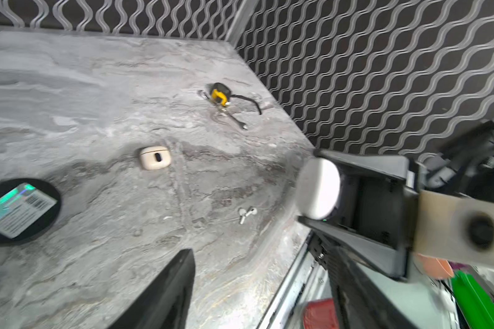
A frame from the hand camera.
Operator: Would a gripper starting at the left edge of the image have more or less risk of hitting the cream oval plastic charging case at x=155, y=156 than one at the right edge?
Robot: more
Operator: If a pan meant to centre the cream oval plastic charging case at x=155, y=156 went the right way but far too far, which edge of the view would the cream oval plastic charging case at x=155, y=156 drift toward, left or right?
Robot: right
